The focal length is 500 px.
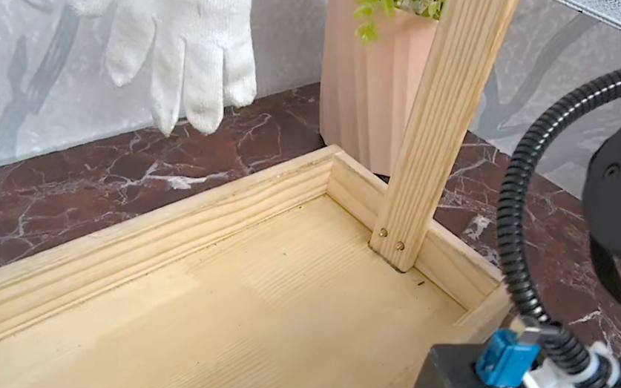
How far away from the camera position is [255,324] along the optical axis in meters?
0.397

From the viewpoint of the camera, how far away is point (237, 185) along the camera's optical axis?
457 millimetres

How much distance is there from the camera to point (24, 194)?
473 mm

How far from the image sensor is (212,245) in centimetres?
45.6

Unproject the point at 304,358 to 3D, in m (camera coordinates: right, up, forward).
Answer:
(-0.004, -0.122, 0.380)

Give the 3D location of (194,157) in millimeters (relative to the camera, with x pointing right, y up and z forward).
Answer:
(-127, 34, 567)

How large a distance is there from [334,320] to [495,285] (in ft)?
0.470

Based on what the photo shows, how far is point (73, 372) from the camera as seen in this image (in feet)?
1.105

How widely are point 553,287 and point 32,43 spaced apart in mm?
570

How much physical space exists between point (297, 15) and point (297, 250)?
1.264ft

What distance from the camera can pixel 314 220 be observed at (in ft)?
1.687

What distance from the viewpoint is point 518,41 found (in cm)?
75.3

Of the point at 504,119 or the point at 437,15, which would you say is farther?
the point at 504,119

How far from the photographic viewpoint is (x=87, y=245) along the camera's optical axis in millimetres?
368

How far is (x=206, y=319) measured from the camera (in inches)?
15.43

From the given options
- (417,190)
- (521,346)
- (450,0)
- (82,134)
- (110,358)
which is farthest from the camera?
(82,134)

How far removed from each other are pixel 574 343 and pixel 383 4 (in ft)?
1.216

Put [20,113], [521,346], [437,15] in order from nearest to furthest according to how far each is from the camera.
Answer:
[521,346], [437,15], [20,113]

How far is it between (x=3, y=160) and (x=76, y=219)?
0.454ft

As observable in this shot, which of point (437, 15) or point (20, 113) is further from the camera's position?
point (20, 113)

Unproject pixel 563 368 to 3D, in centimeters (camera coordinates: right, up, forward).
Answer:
(8.5, -5.5, 15.9)

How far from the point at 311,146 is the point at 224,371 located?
0.333 metres
